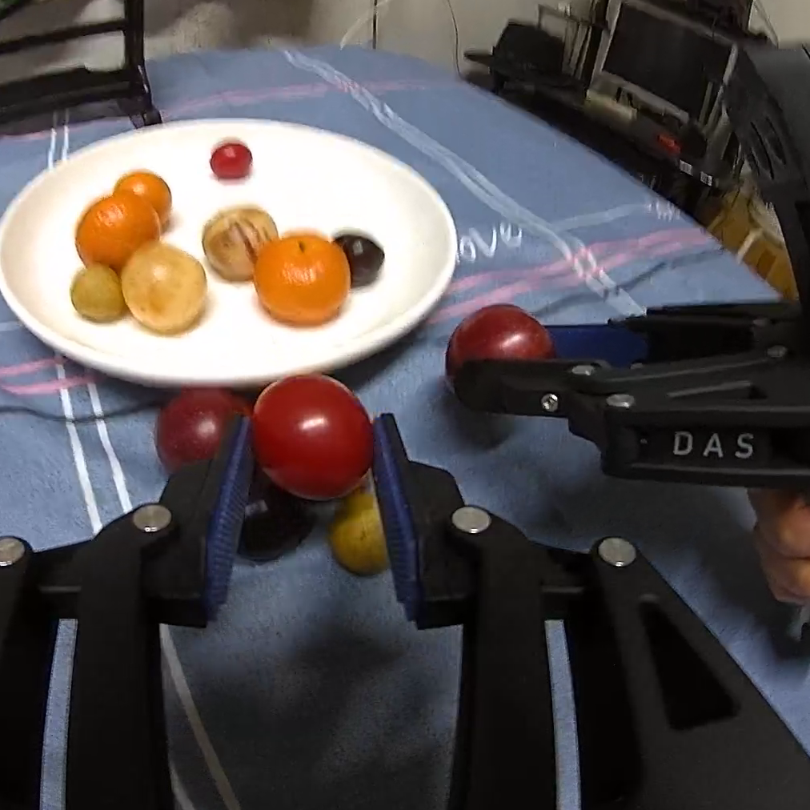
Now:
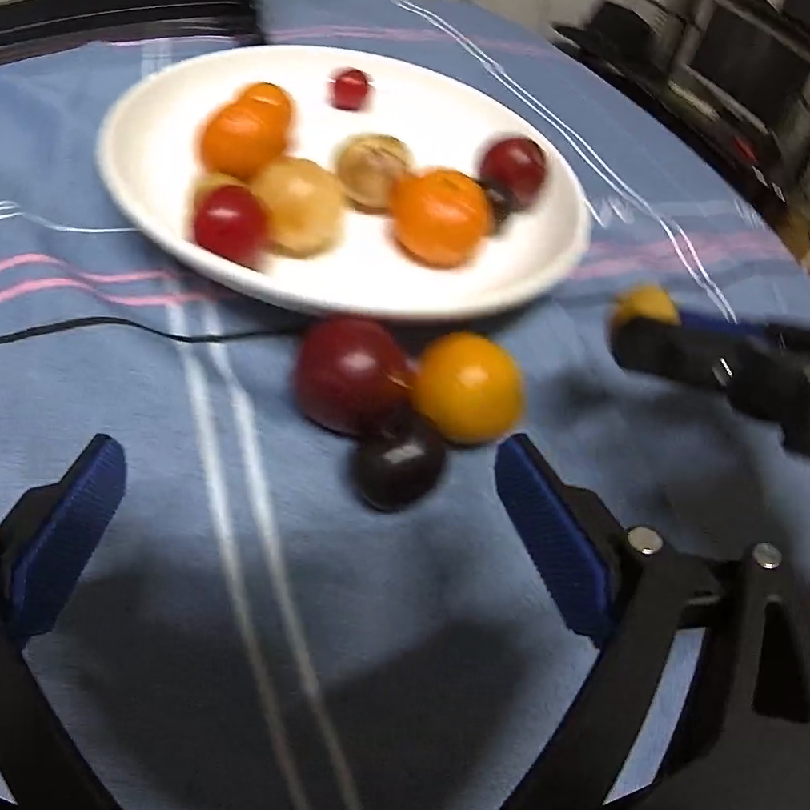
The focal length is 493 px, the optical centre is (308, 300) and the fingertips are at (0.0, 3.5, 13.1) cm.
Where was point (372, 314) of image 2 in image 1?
[229, 381]
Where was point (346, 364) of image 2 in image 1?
[194, 433]
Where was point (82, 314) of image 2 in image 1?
out of view
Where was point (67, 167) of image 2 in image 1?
out of view
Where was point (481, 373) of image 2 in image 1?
[321, 421]
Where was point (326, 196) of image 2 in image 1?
[182, 279]
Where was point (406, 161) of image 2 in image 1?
[266, 229]
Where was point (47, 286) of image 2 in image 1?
out of view
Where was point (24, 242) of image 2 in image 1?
out of view
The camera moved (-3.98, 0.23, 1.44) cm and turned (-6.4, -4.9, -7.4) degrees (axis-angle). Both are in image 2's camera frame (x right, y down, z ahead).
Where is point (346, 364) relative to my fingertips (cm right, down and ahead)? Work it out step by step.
Match in image 1: (194, 433)
Lens distortion: small
With the camera's turn undone = (194, 433) rotated by (6.4, 4.9, 7.4) degrees = (228, 361)
Shift in x = 228 - 346 = -118 px
Pixels from centre = 228 - 308 = -80 px
Depth = (focal length * move right - pixels from centre * move ahead) / shift = (493 * (-3.98) - (-80) * 1.44) / (-118) = (-1962.14 - (-115.2)) / (-118) = -1846.94 / (-118) = 15.7 cm
Right of the camera = (x - centre x) * depth / focal length = (346 - 308) * 15.7 / 493 = 1.2 cm
Down from the camera = (y - centre y) * depth / focal length = (364 - 300) * 15.7 / 493 = 2.0 cm
From the fingertips = (right, down, depth) - fingertips = (1.2, 2.0, 15.7) - (0.0, 3.5, 13.1) = (1.2, -1.5, 2.6) cm
Between the fingers? no
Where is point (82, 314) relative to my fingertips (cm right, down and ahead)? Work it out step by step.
Match in image 1: out of view, so can't triangulate
Depth by eye: about 17.2 cm
Right of the camera: about -8.6 cm
Down from the camera: about 0.5 cm
From the fingertips = (right, down, depth) - fingertips = (-8.6, 0.5, 17.2) - (0.0, 3.5, 13.1) = (-8.6, -3.0, 4.1) cm
Between the fingers? no
